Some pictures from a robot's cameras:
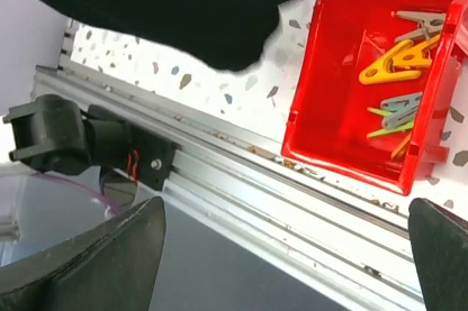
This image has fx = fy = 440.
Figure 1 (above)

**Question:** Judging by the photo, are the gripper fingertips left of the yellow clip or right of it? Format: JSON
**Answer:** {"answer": "left"}

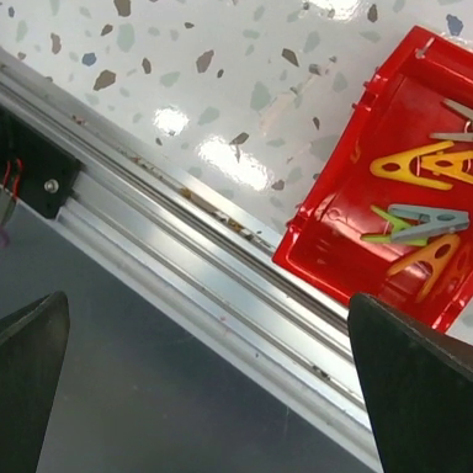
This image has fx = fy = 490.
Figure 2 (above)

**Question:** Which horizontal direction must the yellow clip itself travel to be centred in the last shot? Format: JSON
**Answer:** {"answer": "left"}

